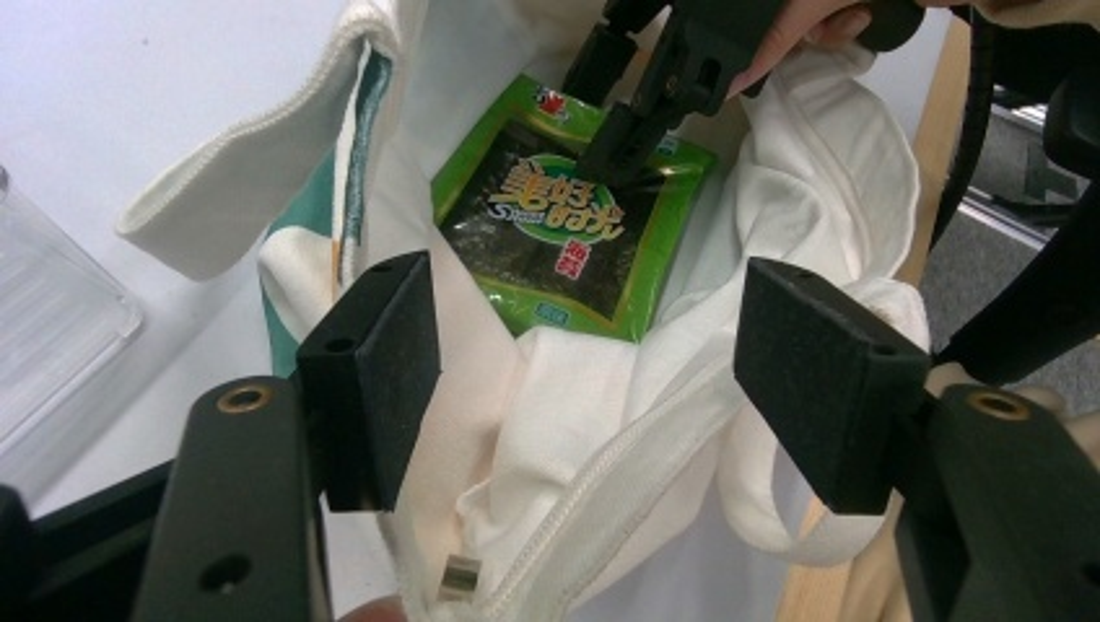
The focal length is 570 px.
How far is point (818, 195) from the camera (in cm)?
21.9
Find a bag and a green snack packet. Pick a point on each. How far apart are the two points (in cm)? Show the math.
Bag: pixel (585, 431), depth ≈ 17.0 cm
Green snack packet: pixel (564, 242), depth ≈ 23.5 cm
Difference in the image plane ≈ 6.5 cm
Depth difference = 23.5 − 17.0 = 6.5 cm
Straight-line distance = √(difference in the image plane² + depth difference²) = √(6.5² + 6.5²) = 9.2 cm
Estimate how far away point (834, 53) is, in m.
0.235
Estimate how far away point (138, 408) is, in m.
0.201
